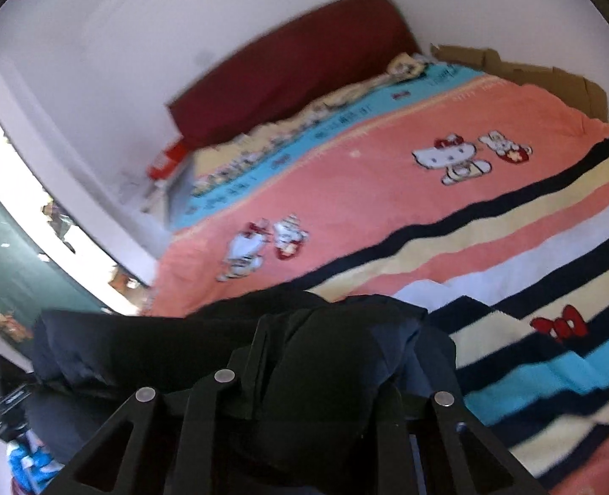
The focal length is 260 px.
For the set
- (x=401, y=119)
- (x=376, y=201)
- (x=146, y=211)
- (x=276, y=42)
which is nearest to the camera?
(x=376, y=201)

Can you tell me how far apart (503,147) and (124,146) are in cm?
182.9

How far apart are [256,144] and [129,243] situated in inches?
35.02

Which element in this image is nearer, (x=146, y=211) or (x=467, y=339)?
(x=467, y=339)

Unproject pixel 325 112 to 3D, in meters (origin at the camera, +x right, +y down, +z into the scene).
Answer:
(0.102, -0.627, 1.098)

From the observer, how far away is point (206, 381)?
75 mm

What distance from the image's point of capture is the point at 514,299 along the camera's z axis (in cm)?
23.2

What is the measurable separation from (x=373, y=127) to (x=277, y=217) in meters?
0.436

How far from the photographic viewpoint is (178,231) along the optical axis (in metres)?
1.096

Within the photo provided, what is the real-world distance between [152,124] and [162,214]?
2.293 feet

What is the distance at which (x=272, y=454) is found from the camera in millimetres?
60

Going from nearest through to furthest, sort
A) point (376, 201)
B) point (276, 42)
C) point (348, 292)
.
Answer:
point (348, 292) < point (376, 201) < point (276, 42)

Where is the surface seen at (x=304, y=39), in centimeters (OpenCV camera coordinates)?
(0.8, -112.0, 107.8)

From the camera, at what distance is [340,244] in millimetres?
488

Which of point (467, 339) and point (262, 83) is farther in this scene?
point (262, 83)

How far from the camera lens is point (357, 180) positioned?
0.606 m

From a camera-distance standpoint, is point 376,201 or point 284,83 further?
point 284,83

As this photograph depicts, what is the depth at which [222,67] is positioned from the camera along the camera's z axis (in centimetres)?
117.8

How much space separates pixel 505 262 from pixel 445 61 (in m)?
1.045

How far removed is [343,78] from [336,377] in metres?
1.491

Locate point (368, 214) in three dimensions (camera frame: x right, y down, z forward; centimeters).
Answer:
(12.5, -6.6, 50.2)

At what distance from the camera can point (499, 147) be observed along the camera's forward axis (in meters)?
0.408

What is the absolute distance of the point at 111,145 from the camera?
46.35 inches
